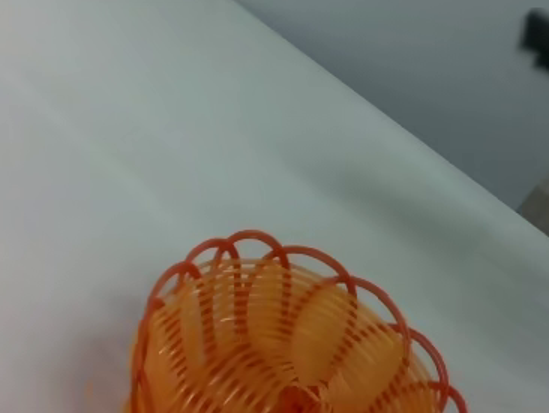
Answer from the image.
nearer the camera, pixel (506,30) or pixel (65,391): Pixel (65,391).
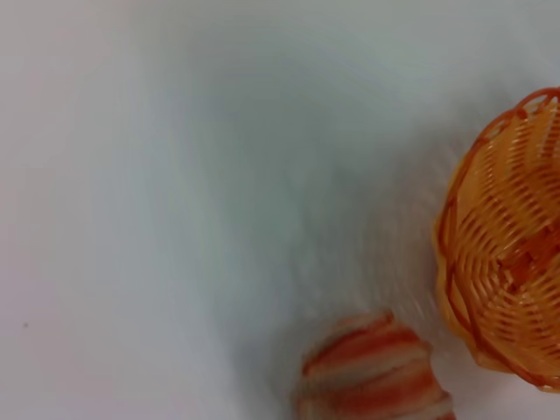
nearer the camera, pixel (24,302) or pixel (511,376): Pixel (24,302).
